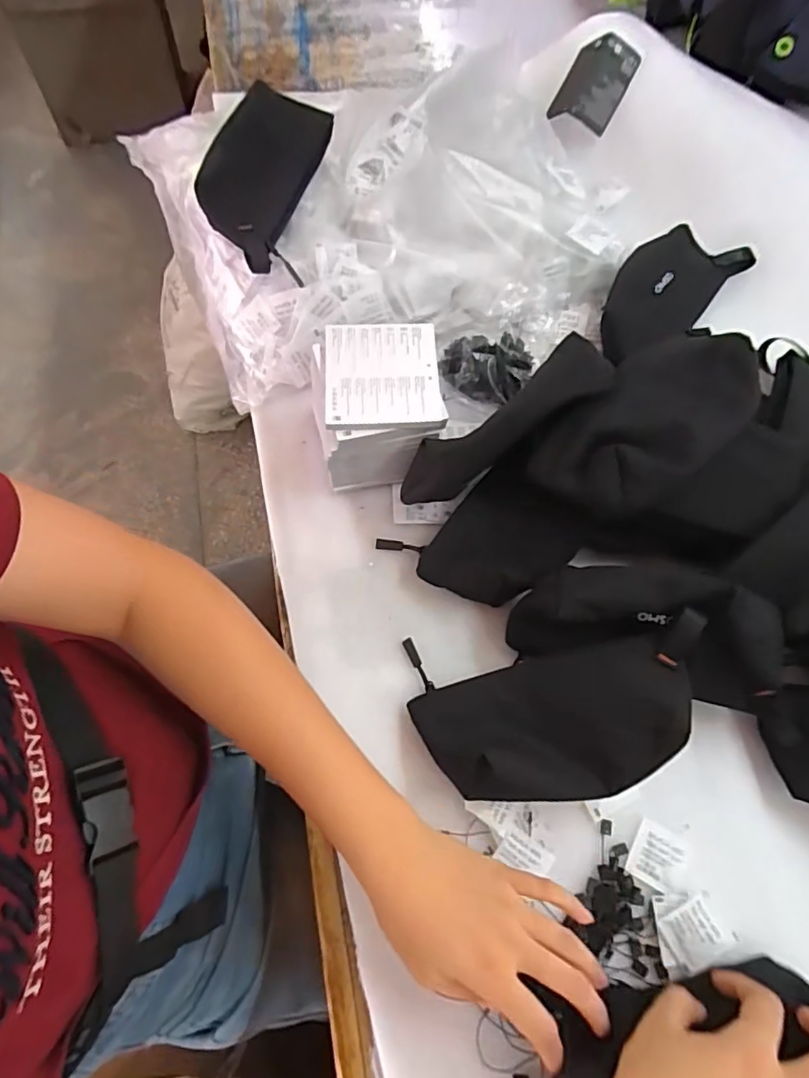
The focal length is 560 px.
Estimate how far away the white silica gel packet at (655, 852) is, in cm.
40.4
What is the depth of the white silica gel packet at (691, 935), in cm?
38.1
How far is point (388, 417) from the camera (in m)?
0.442
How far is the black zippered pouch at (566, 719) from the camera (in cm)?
39.7
